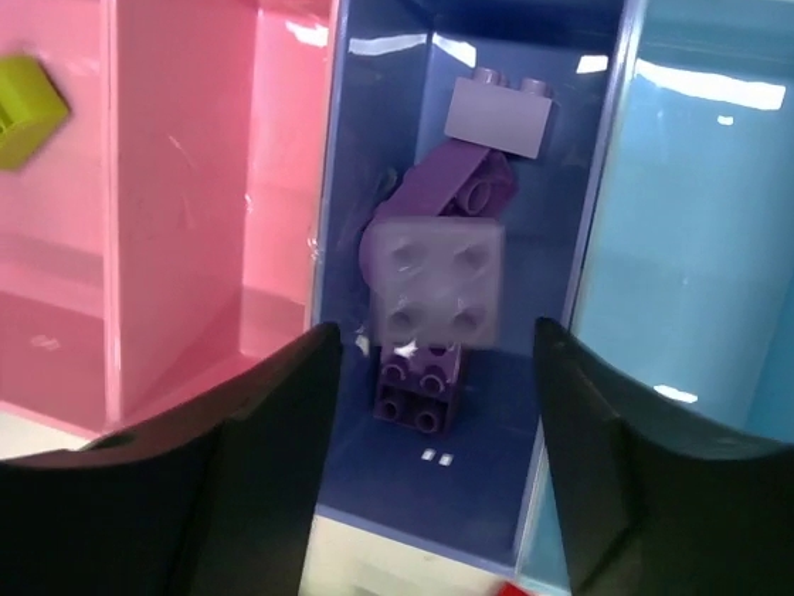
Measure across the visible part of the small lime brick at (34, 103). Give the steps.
True span ≈ 4.2 cm
Edge pixels: (34, 60), (34, 152)
Span in the image = 152 − 60 = 92 px
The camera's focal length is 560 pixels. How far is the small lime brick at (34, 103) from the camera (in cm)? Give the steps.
Depth = focal length × true span / span in the image = 560 × 4.2 / 92 = 25.6 cm
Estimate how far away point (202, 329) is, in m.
0.231
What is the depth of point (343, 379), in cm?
19.3
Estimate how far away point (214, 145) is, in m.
0.216
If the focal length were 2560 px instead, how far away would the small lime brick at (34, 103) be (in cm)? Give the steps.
Depth = focal length × true span / span in the image = 2560 × 4.2 / 92 = 116.9 cm
